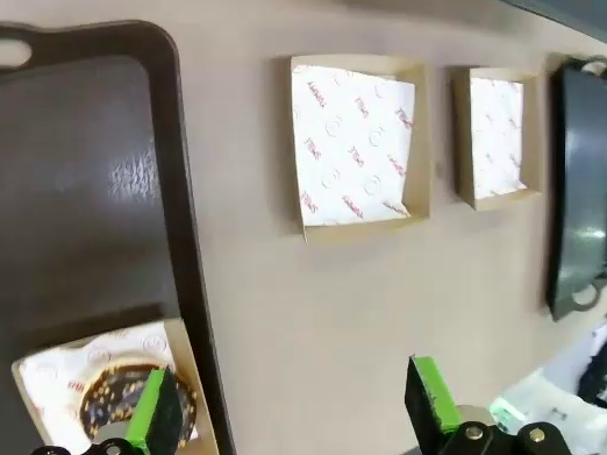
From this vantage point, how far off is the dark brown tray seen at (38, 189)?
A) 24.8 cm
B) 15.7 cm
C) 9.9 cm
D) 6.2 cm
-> A)
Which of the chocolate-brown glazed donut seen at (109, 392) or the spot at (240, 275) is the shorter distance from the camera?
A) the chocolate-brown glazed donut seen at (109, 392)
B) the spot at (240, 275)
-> A)
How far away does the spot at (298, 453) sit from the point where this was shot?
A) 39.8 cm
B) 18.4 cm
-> A)
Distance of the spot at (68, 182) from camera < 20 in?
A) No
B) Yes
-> B)
